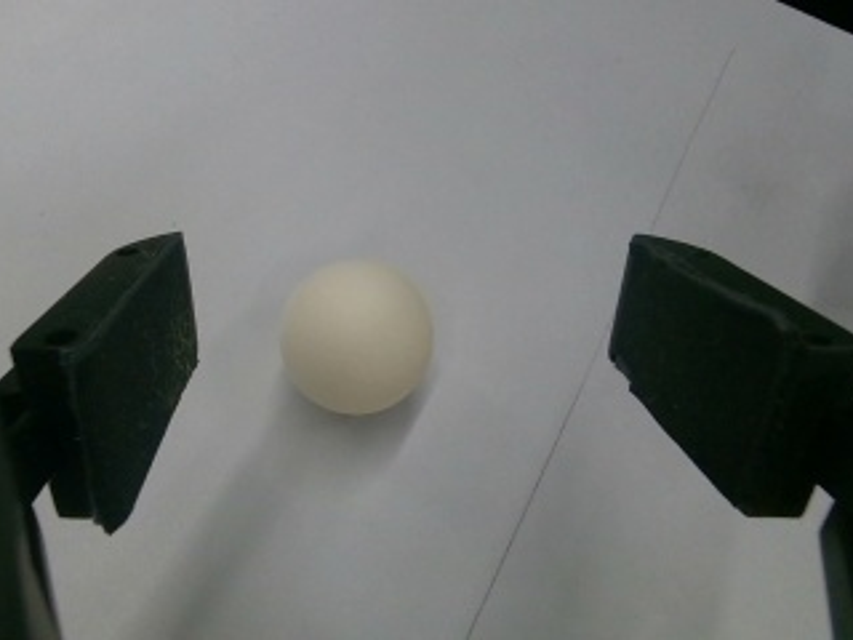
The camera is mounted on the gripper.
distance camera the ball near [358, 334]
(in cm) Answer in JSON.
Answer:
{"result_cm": 13.5}
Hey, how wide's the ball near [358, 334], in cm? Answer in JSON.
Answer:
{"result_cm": 3.8}
